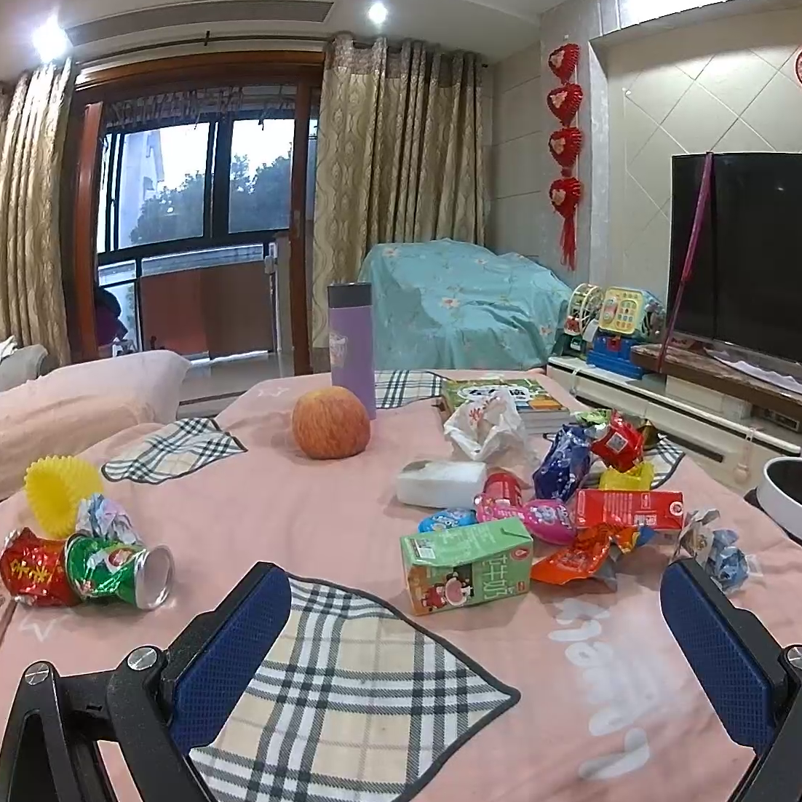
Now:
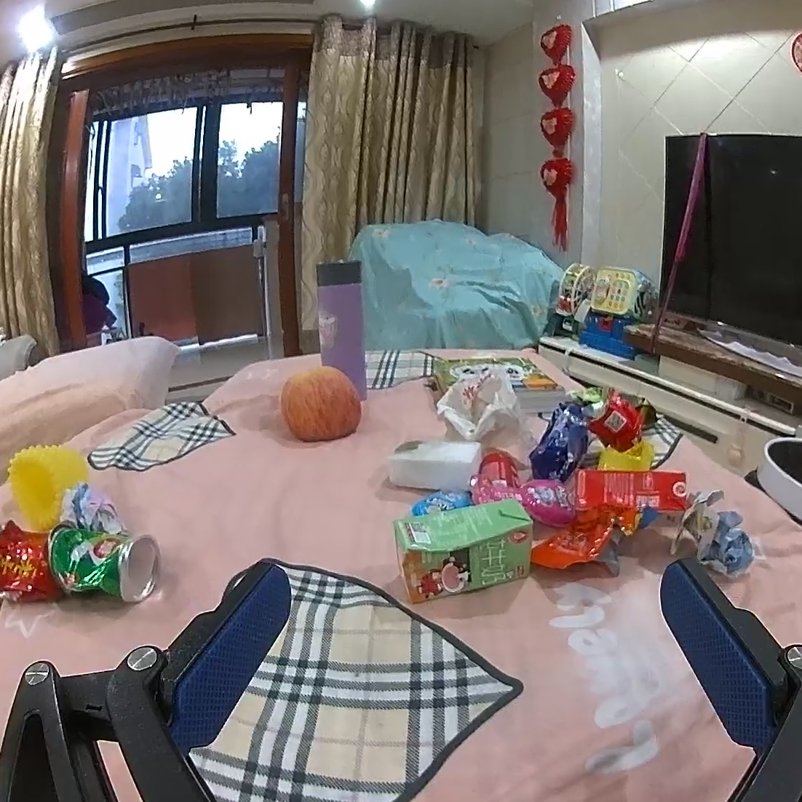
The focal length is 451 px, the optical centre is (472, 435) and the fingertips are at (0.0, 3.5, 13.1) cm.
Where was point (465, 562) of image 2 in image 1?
[467, 578]
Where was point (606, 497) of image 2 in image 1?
[605, 516]
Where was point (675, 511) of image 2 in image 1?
[672, 530]
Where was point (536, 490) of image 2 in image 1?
[538, 509]
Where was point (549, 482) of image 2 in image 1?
[551, 501]
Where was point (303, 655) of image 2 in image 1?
[311, 662]
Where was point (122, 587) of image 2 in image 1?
[137, 595]
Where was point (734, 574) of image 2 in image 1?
[729, 591]
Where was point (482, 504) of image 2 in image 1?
[485, 522]
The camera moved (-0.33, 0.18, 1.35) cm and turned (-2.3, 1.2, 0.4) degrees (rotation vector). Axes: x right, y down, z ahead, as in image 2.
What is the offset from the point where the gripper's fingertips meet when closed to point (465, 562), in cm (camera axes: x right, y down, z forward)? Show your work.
Same point in image 1: (467, 578)
Lens distortion: small
Without the rotation = (467, 578) rotated by (2.3, -1.2, -0.4) degrees = (459, 558)
Disparity in x = 459 - 465 = -6 px, too small to triangulate
Depth by eye ≈ 27.3 cm
Right of the camera ≈ -0.4 cm
Down from the camera ≈ 7.9 cm
Offset = (right, down, depth) - fingertips = (-0.4, 7.9, 27.3) - (0.0, 3.5, 13.1) = (-0.4, 4.4, 14.2) cm
Between the fingers? no
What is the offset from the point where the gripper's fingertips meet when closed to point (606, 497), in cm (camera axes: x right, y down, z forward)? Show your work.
Same point in image 1: (605, 516)
Lens distortion: too large to triangulate
Depth by eye ≈ 31.6 cm
Right of the camera ≈ 9.8 cm
Down from the camera ≈ 4.5 cm
Offset = (right, down, depth) - fingertips = (9.8, 4.5, 31.6) - (0.0, 3.5, 13.1) = (9.8, 1.0, 18.5) cm
Between the fingers? no
